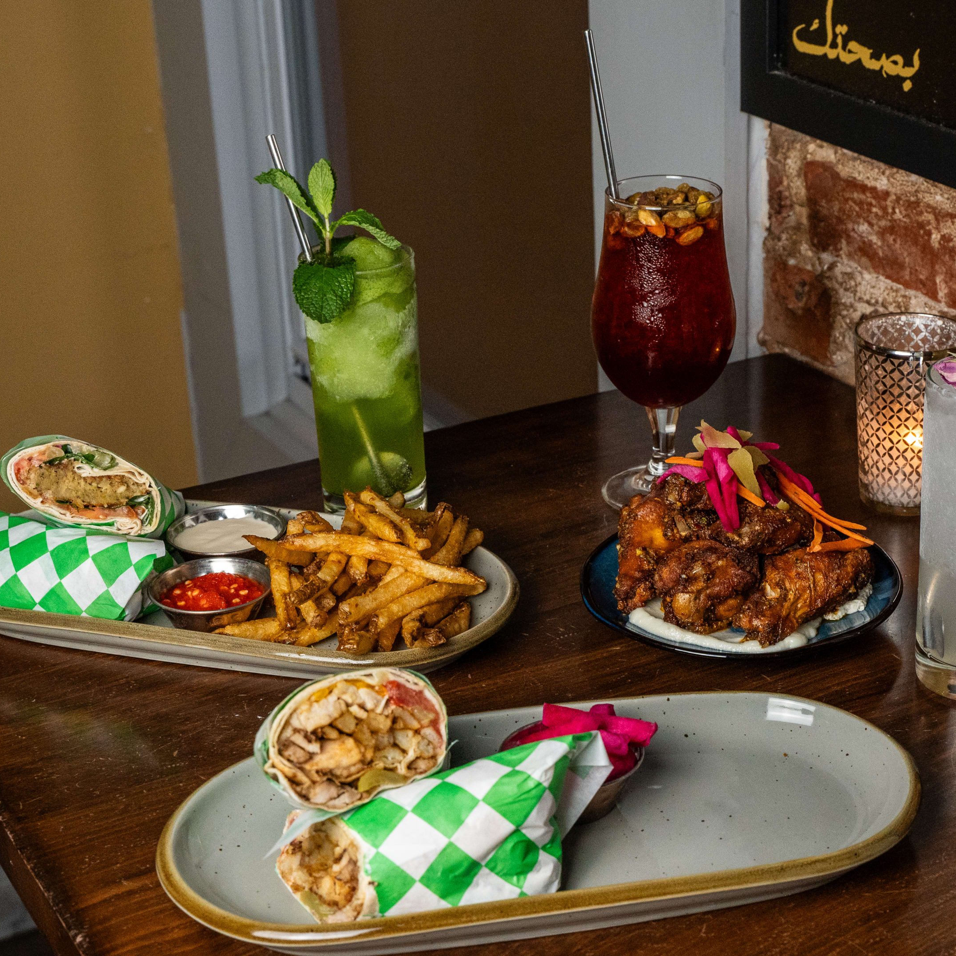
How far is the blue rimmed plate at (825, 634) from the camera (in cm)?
107.8
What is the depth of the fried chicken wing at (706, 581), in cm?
104.2
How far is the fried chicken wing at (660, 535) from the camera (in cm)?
107.9
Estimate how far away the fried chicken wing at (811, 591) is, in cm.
103.4
